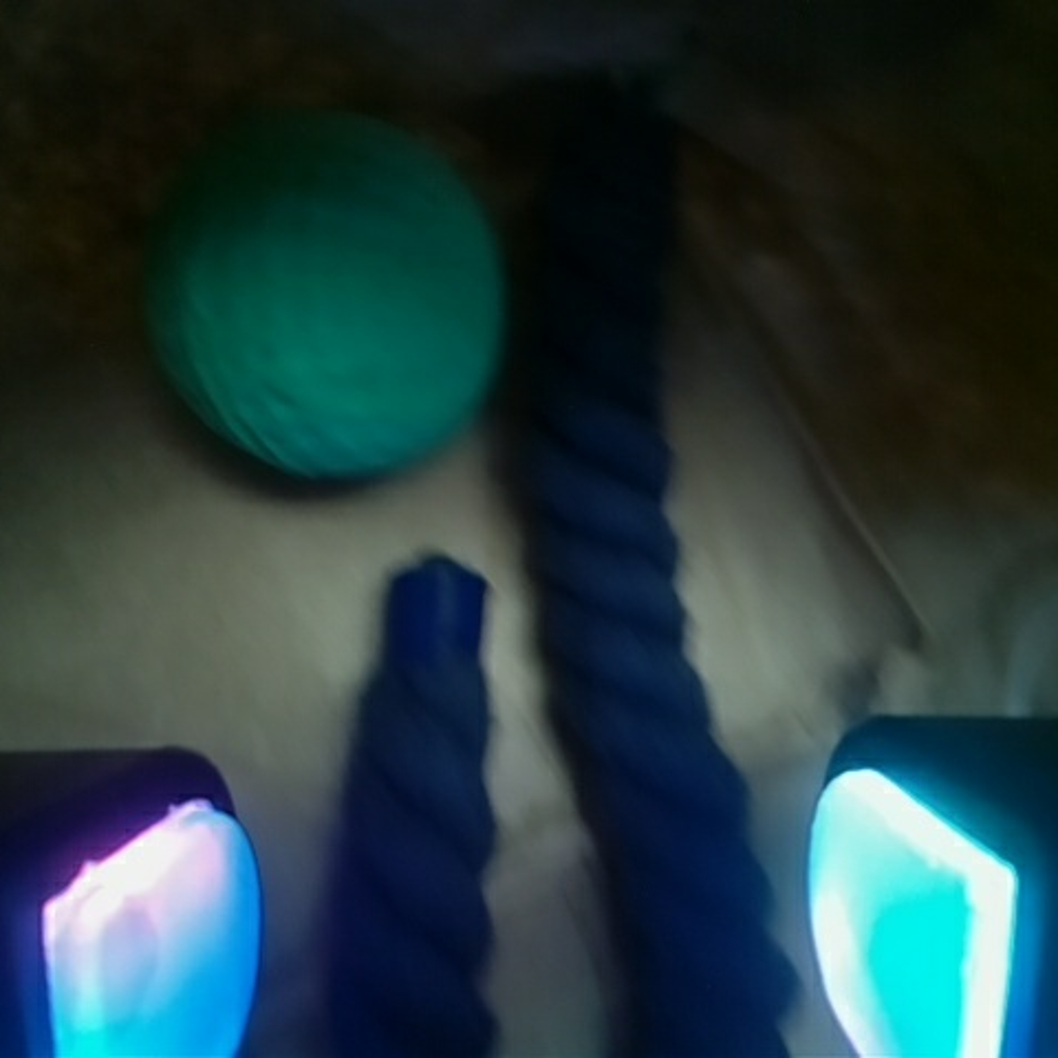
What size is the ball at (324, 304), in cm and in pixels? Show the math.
True size ≈ 4.0 cm
Edge pixels: (324, 113), (324, 477)
Size in pixels = 477 - 113 = 364 px
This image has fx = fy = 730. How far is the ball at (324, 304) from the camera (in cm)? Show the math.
Depth = focal length × true size / size in pixels = 730 × 4.0 / 364 = 8.0 cm
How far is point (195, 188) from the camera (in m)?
0.074
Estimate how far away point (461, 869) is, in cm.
7.4
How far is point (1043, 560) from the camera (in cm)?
9.9
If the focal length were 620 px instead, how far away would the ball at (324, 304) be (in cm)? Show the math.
Depth = focal length × true size / size in pixels = 620 × 4.0 / 364 = 6.8 cm
